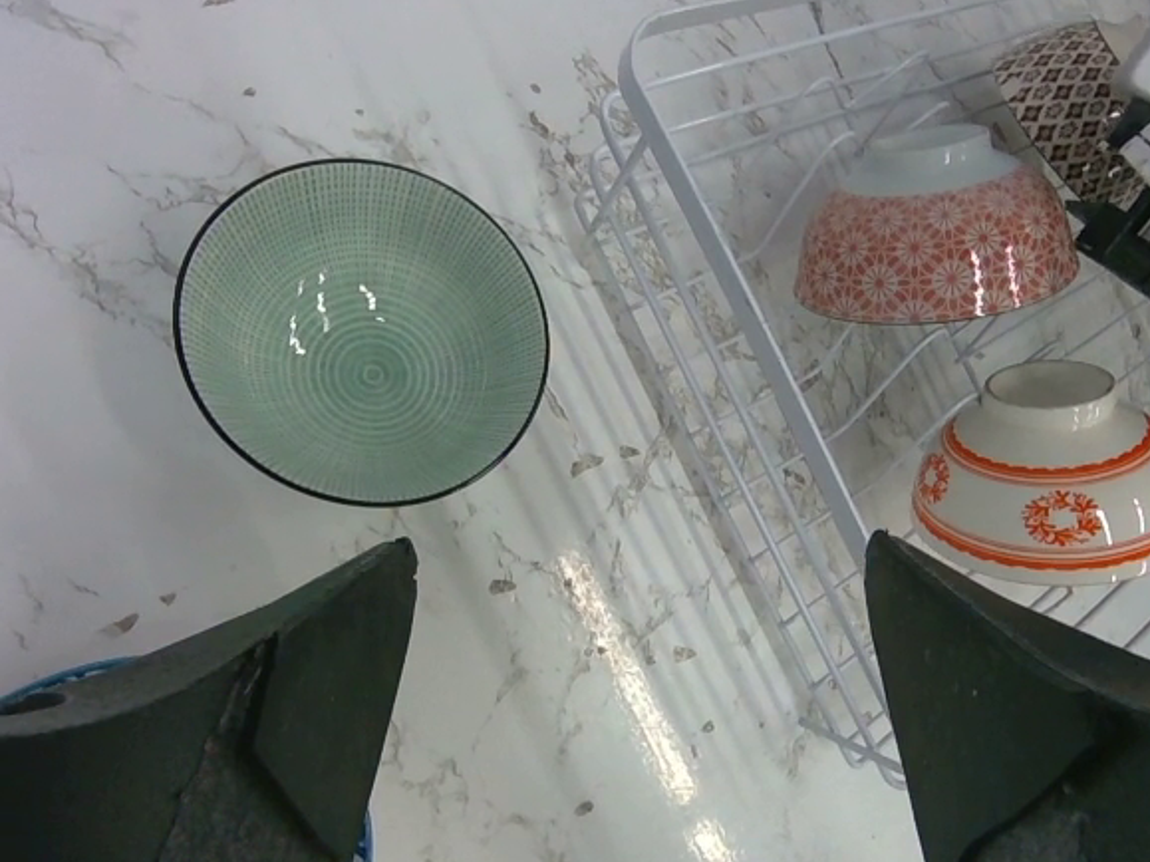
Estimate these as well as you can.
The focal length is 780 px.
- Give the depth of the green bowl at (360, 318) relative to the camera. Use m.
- 0.288 m.
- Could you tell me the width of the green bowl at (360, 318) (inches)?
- 4.4 in.
